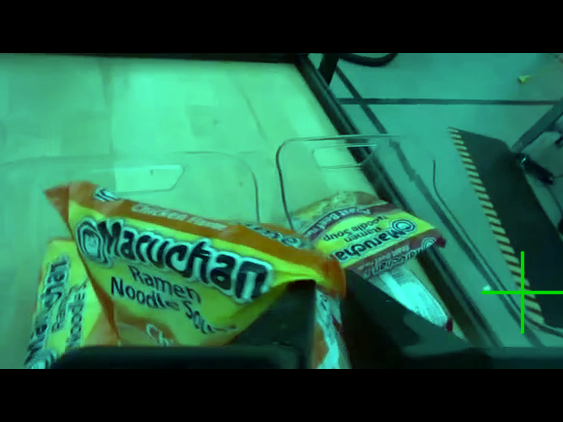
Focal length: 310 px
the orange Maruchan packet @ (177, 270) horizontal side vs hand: Left.
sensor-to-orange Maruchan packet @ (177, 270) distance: 10 cm.
